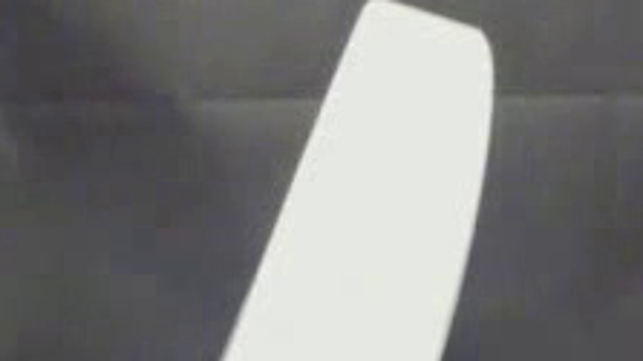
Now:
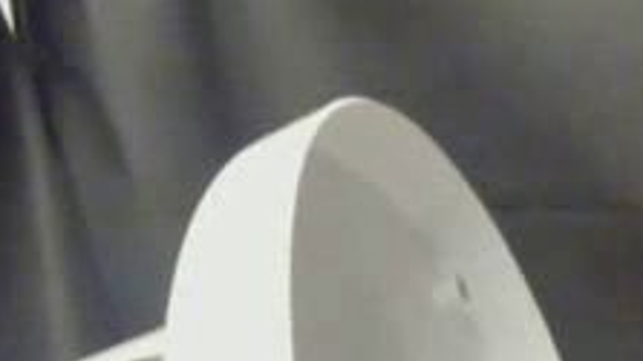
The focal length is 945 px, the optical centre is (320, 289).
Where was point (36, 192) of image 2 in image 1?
out of view
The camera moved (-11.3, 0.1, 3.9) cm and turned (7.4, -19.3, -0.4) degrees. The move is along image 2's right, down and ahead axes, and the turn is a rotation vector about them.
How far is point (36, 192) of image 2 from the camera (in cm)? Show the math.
In image 1: out of view, so can't triangulate
Estimated depth ≈ 65.5 cm
